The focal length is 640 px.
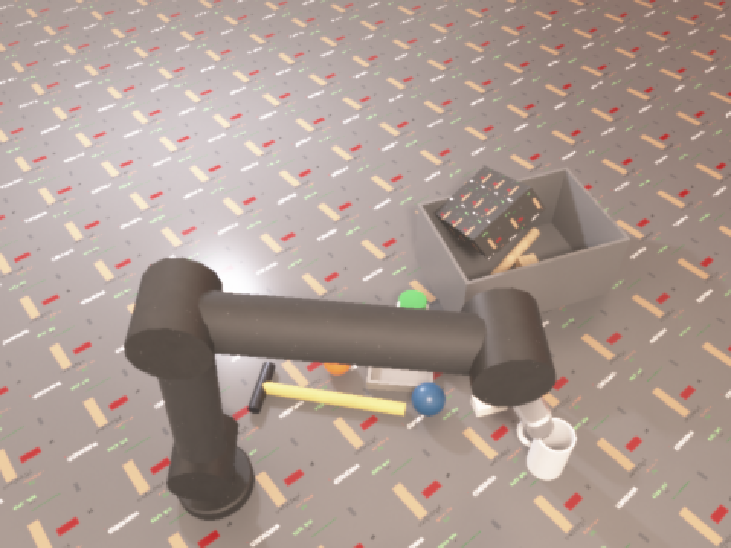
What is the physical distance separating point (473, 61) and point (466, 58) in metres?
0.031

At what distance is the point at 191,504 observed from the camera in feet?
3.651

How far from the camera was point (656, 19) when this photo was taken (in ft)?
7.825

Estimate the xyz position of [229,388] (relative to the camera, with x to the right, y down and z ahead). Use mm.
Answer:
(-280, 236, 1319)

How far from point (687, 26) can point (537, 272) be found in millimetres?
1567

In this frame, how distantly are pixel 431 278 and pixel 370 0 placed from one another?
148.7 centimetres

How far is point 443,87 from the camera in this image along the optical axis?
6.856 ft

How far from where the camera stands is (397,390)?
1.302m

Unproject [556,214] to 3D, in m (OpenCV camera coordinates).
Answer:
(0.476, -0.148, 1.608)

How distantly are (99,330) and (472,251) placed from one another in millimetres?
882

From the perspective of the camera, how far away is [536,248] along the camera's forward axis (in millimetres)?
1579

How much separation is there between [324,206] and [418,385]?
2.086 ft

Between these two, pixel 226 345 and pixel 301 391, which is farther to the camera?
pixel 301 391

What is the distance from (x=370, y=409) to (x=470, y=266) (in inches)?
18.40

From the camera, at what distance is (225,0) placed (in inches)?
99.94

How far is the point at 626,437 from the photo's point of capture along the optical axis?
1.224 meters

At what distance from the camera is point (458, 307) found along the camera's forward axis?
4.443ft

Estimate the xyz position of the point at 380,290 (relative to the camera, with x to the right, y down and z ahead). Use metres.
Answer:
(0.035, 0.040, 1.496)

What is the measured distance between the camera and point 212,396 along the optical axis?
3.029 feet

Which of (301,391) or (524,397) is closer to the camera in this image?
(524,397)
